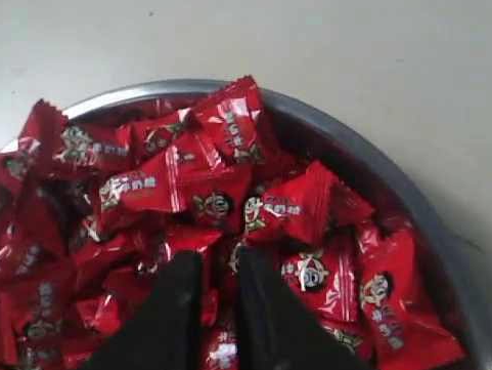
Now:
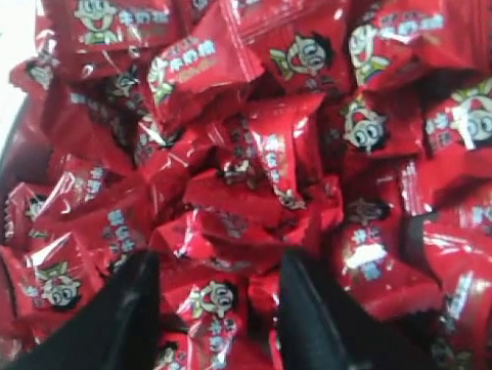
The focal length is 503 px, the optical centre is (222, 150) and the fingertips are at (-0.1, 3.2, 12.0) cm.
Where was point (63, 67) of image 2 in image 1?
[38, 168]
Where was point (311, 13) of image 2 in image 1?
[225, 181]
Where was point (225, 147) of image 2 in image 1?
[143, 252]
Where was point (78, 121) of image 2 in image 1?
[37, 210]
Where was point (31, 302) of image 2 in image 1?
out of view
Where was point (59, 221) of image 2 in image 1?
out of view
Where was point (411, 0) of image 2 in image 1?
[285, 191]
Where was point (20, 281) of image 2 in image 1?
out of view
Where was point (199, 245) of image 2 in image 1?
[105, 321]
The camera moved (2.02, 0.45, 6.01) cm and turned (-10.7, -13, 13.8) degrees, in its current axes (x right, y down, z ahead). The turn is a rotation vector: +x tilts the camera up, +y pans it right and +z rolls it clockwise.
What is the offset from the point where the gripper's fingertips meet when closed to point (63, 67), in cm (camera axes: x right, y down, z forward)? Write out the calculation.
In image 1: (38, 168)
Lens distortion: small
With the camera's turn undone = (38, 168) rotated by (10.7, 13, -13.8) degrees = (156, 104)
Shift in x = 156 - 63 = 93 px
Pixels from centre = 156 - 222 = -66 px
Depth = (focal length * move right - pixels from centre * move ahead) / shift = (503 * 2.02 - (-66) * 6.01) / 93 = (1016.06 - (-396.66)) / 93 = 1412.72 / 93 = 15.2 cm
Right of the camera = (x - centre x) * depth / focal length = (63 - 222) * 15.2 / 503 = -4.8 cm
Down from the camera = (y - centre y) * depth / focal length = (67 - 150) * 15.2 / 503 = -2.5 cm
From the fingertips = (right, down, depth) - fingertips = (-4.8, -2.5, 15.2) - (-0.1, 3.2, 12.0) = (-4.7, -5.7, 3.2) cm
Would the fingertips close on that exact spot? no
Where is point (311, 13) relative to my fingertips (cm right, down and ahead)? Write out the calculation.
In image 1: (225, 181)
Lens distortion: small
With the camera's turn undone = (225, 181) rotated by (10.7, 13, -13.8) degrees = (337, 71)
Shift in y = 71 - 13 = 58 px
Pixels from centre = 71 - 150 = -79 px
Depth = (focal length * move down - pixels from centre * move ahead) / shift = (503 * 0.45 - (-79) * 6.01) / 58 = (226.35 - (-474.79)) / 58 = 701.14 / 58 = 12.1 cm
Right of the camera = (x - centre x) * depth / focal length = (311 - 222) * 12.1 / 503 = 2.1 cm
Down from the camera = (y - centre y) * depth / focal length = (13 - 150) * 12.1 / 503 = -3.3 cm
From the fingertips = (right, down, depth) - fingertips = (2.1, -3.3, 12.1) - (-0.1, 3.2, 12.0) = (2.2, -6.5, 0.1) cm
Would the fingertips close on that exact spot? no
